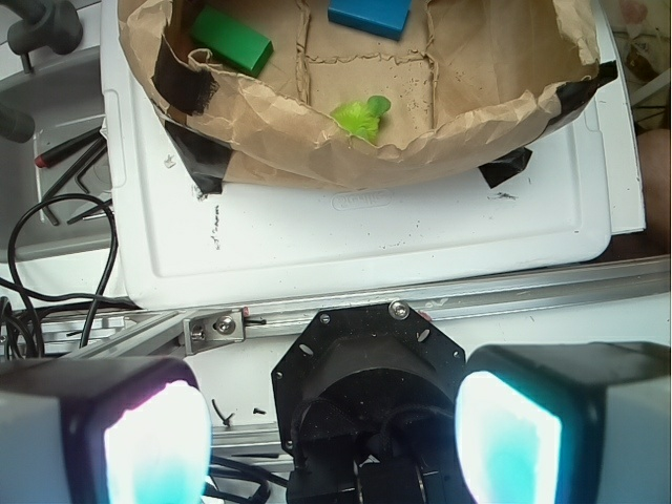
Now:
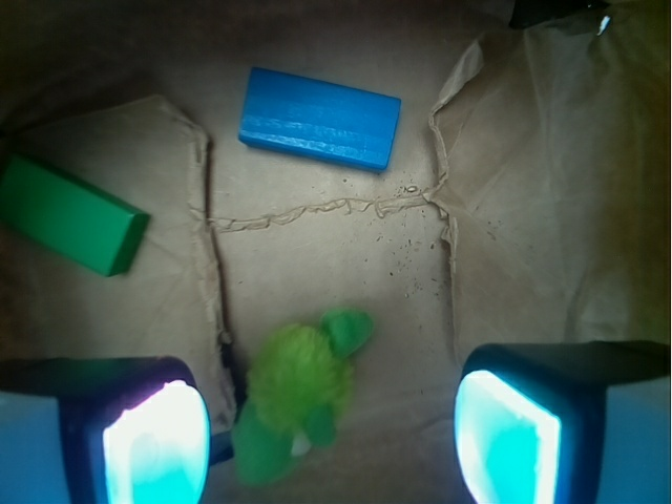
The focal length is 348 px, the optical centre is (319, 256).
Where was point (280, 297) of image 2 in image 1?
[339, 100]
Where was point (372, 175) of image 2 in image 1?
[394, 42]
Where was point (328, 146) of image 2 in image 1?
[371, 18]
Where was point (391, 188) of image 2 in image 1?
[403, 50]
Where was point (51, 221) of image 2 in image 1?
[223, 41]
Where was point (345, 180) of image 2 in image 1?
[379, 43]
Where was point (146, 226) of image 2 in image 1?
[271, 54]
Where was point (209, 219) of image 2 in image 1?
[305, 54]
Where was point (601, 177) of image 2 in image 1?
[516, 47]
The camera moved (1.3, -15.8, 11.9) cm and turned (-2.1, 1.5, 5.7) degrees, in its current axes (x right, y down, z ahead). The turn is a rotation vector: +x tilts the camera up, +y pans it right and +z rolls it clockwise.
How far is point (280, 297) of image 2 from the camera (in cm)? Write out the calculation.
Match in image 1: (339, 100)
Lens distortion: small
Corrected for the turn = (339, 100) rotated by (2.1, -1.5, -5.7) degrees = (314, 84)
Disparity in y = 84 - 297 = -213 px
Pixels from centre = 84 - 256 = -172 px
Depth = (focal length * move down - pixels from centre * move ahead) / disparity = (348 * (-15.8) - (-172) * 11.9) / (-213) = (-5498.4 - (-2046.8)) / (-213) = -3451.6 / (-213) = 16.2 cm
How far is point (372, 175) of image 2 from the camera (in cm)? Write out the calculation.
Match in image 1: (394, 42)
Lens distortion: too large to triangulate
Depth ≈ 15.6 cm
